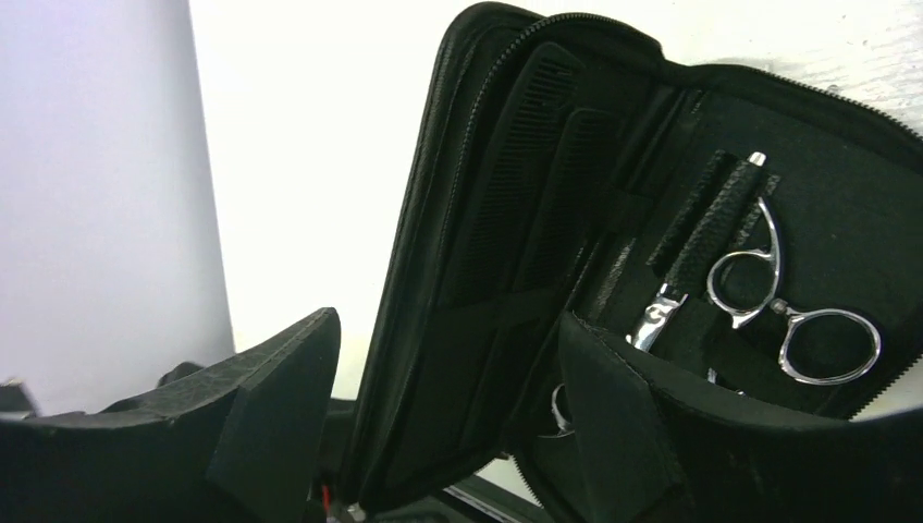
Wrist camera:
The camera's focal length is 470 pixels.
How far away is the case @ (x=585, y=136) from the hand's fingertips (metres)? Round it.
0.08 metres
Which direction and how far sideways to align the fingertips with the silver scissors @ (x=741, y=315) (metres)? Round it.
right: 0.11 metres
